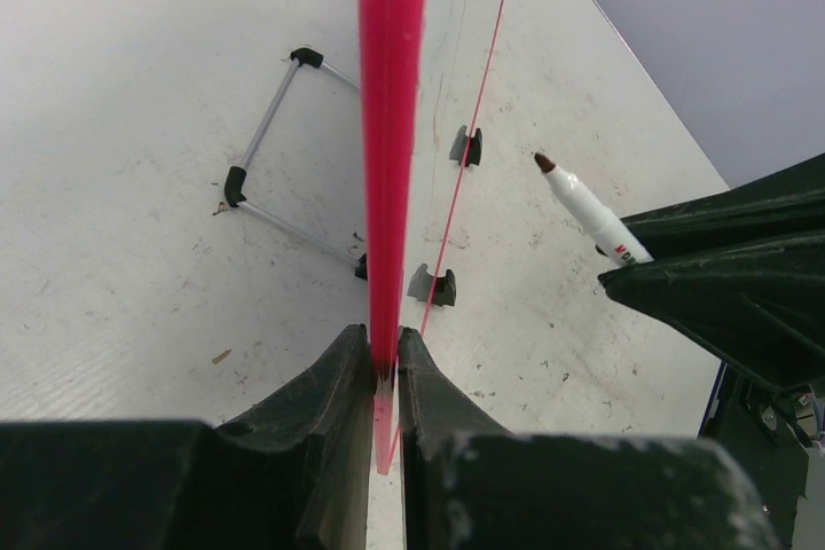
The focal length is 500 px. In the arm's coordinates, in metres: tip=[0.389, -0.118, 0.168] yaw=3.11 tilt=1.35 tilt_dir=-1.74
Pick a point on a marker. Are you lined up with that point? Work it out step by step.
Marker: pixel (600, 222)
Where the gripper would land if lowered vertically: (245, 412)
Gap right in the picture ≈ 0.048 m
Gap up in the picture ≈ 0.031 m
Picture right, in the arm's axes = (cos(yaw), sin(yaw)) = (cos(3.11), sin(3.11)) = (-1.000, 0.032)
Picture up, in the arm's axes = (-sin(yaw), cos(yaw)) = (-0.032, -1.000)
Move = gap right × picture right + gap up × picture up = 0.048 × (-1.000, 0.032) + 0.031 × (-0.032, -1.000) = (-0.049, -0.029) m
Goal = tip + move = (0.389, -0.118) + (-0.049, -0.029) = (0.340, -0.147) m
Length of the move = √((-0.049)² + (-0.029)²) = 0.057 m
Lined up (within 0.02 m)? 0.057 ≥ 0.02, so no
